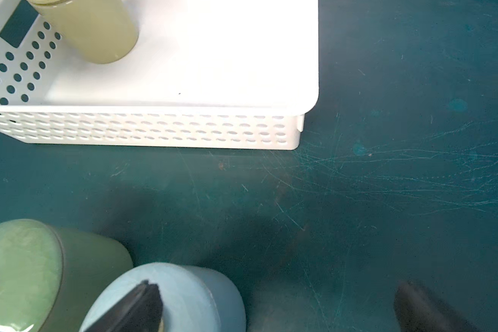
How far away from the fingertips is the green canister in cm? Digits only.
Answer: 16.2
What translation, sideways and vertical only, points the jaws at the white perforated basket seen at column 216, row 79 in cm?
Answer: 7.2 to the left and 2.8 up
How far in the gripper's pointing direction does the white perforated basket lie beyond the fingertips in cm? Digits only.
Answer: 26.0
